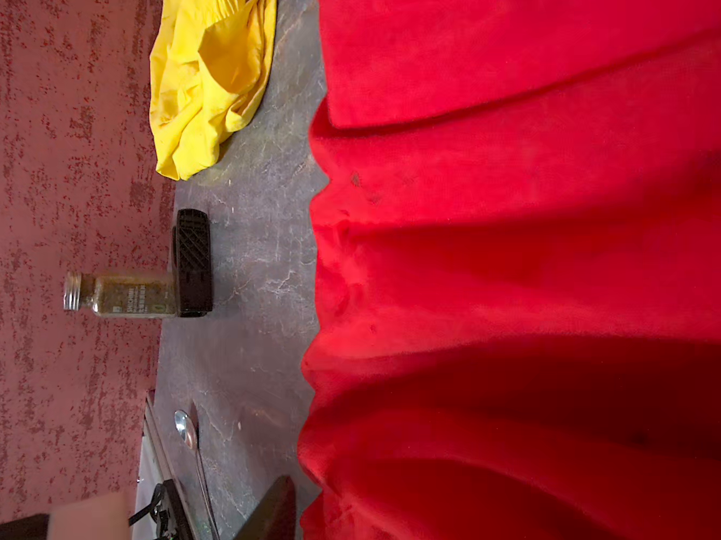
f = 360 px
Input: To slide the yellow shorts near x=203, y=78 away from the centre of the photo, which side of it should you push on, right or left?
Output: right
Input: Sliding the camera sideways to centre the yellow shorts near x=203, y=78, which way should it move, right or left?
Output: left
